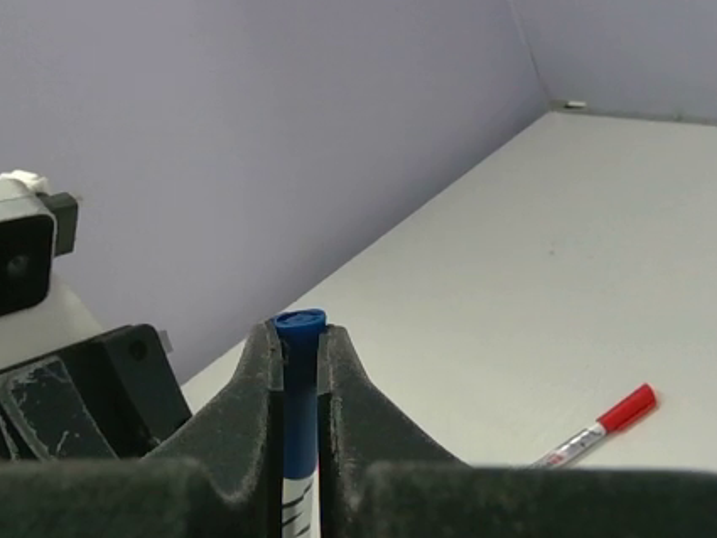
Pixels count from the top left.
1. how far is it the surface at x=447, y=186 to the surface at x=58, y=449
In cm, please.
From the surface at x=447, y=186 to the surface at x=58, y=449 it is 72.7 cm.
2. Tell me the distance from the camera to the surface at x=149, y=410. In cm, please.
The distance between the lens and the surface at x=149, y=410 is 21.4 cm.
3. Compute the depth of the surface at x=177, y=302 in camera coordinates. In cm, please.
In this image, the depth of the surface at x=177, y=302 is roughly 75.4 cm.
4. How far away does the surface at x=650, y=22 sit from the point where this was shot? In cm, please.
In camera coordinates, the surface at x=650, y=22 has a depth of 69.5 cm.
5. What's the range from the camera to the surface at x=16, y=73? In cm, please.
The depth of the surface at x=16, y=73 is 61.4 cm.
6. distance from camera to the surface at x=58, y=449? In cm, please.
In this image, the depth of the surface at x=58, y=449 is roughly 19.1 cm.
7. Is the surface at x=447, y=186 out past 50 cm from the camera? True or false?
True.
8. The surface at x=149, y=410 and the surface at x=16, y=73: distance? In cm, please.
The surface at x=149, y=410 and the surface at x=16, y=73 are 53.3 cm apart.
